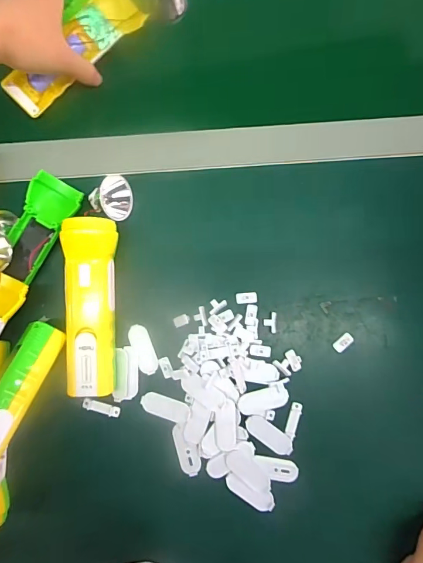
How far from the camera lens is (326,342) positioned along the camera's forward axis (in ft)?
1.261

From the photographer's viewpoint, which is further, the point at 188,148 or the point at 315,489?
the point at 188,148

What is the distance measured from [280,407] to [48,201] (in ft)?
1.007

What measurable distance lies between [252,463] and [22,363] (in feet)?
0.751

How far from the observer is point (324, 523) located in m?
0.427

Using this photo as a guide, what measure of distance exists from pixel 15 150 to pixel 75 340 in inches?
9.07

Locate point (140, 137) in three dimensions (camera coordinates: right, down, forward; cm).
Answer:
(-9.7, -19.6, 53.1)

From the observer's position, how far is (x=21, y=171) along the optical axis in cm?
43.9

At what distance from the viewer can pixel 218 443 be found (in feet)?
1.212

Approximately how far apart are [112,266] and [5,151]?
0.610 ft

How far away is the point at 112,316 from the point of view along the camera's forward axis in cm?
36.4

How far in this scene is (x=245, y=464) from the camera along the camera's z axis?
36.9cm

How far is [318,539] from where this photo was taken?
0.426 m

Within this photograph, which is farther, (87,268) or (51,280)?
(51,280)

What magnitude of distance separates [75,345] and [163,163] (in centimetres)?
30.7

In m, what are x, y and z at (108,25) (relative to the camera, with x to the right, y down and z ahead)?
(-0.106, -0.263, 0.399)

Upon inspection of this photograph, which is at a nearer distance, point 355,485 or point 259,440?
point 259,440

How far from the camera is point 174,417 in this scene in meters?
0.375

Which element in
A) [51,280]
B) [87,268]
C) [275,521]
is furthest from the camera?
[275,521]

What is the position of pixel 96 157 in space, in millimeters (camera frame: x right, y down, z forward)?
(-148, -161, 503)

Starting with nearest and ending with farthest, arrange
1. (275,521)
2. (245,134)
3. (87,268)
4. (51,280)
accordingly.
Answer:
(87,268), (51,280), (275,521), (245,134)

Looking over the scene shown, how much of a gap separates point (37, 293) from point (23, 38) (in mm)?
228

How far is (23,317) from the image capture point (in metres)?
0.384
